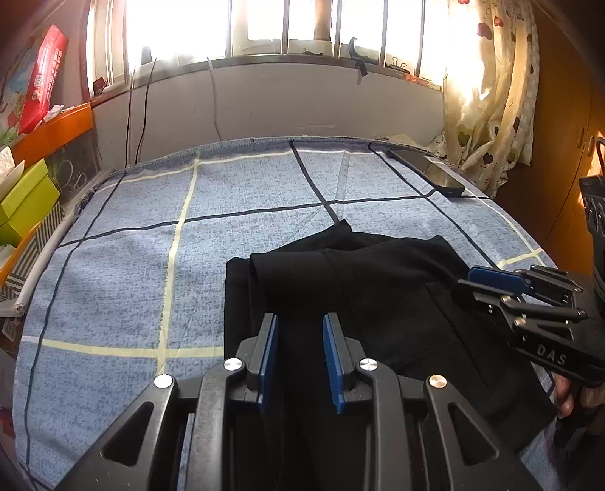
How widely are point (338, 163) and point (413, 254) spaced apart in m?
0.23

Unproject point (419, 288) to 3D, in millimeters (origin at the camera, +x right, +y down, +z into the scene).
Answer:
(87, 19, 150)

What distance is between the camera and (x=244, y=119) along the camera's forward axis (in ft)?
1.65

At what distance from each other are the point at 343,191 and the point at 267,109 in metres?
0.39

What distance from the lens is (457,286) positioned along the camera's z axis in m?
0.14

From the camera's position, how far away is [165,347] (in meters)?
0.14

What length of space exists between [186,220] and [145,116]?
44.8cm

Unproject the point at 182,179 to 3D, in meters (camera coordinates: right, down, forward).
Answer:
(-0.177, -0.125, 0.311)

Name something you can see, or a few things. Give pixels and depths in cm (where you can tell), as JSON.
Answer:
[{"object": "curtain", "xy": [492, 106]}, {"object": "blue checked cloth", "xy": [151, 242], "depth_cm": 21.0}]

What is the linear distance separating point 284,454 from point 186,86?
661 mm

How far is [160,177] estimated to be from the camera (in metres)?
0.32

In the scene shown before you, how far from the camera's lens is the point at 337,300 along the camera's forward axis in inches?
5.33

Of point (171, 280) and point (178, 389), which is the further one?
point (171, 280)

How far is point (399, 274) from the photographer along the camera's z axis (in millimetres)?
154

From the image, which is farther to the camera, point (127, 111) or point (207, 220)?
point (127, 111)

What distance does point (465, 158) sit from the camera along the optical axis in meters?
0.55

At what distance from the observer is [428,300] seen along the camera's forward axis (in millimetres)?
143

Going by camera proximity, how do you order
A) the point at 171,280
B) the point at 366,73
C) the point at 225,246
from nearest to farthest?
the point at 171,280, the point at 225,246, the point at 366,73
